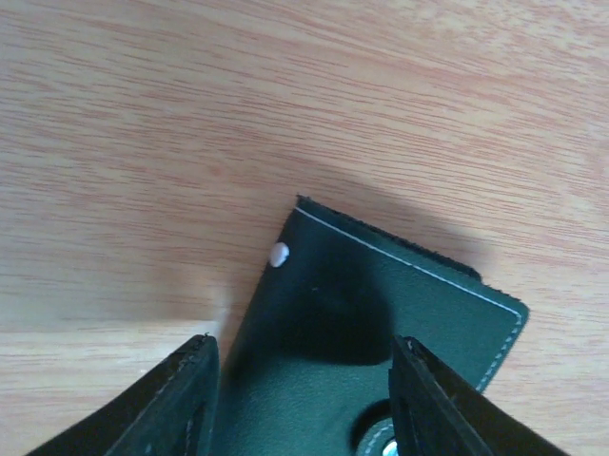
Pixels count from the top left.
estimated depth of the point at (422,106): 114 mm
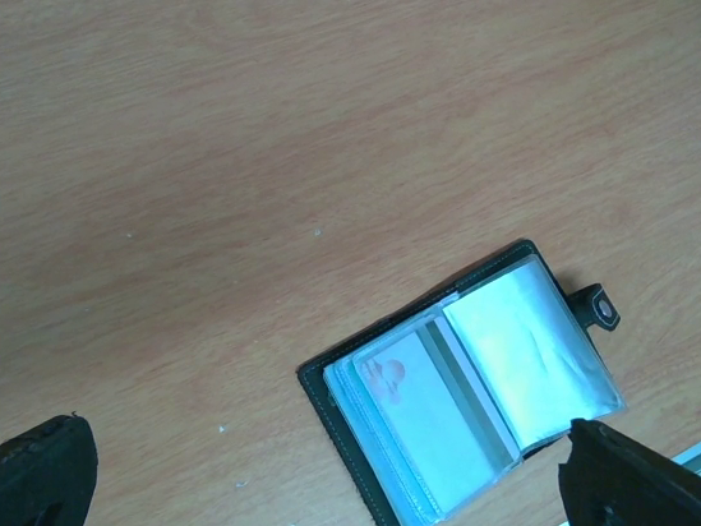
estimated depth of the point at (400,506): 248 mm
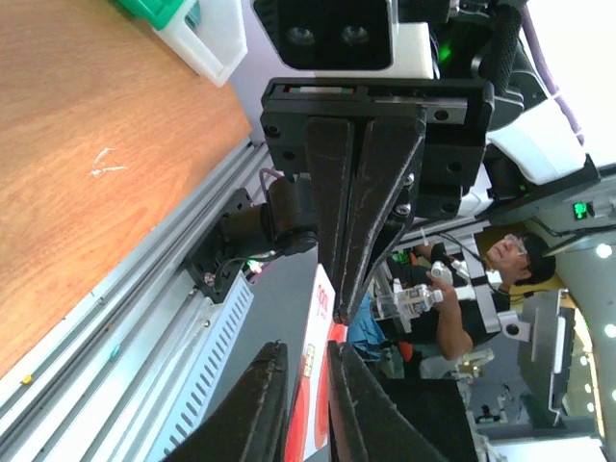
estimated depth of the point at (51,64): 321 mm
